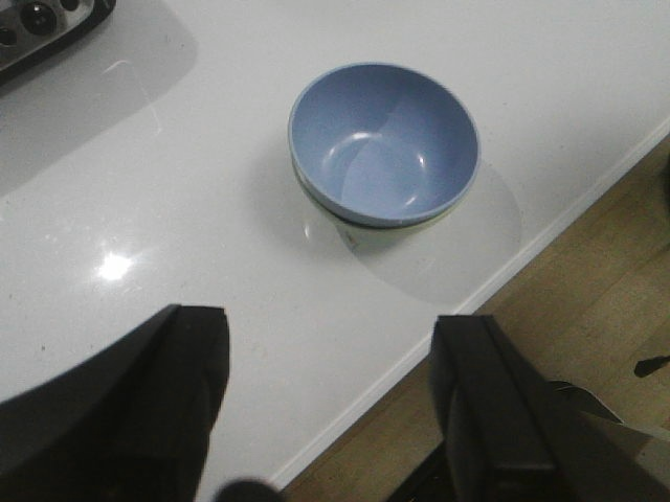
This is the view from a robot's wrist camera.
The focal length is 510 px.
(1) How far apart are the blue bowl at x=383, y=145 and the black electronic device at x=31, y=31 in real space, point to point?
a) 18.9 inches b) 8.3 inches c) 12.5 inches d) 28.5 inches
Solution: c
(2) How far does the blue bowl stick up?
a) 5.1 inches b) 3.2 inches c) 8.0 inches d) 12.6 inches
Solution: b
